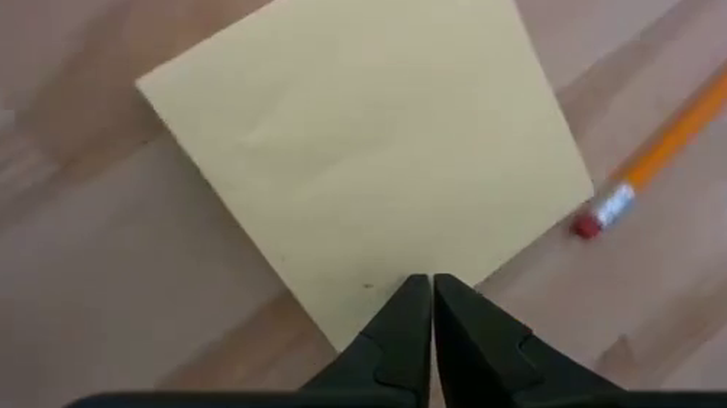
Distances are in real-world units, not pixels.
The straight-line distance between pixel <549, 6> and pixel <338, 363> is 10.9 centimeters.
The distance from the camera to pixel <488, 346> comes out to 6.9 centimeters.
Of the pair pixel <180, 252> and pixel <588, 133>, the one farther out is pixel <588, 133>.
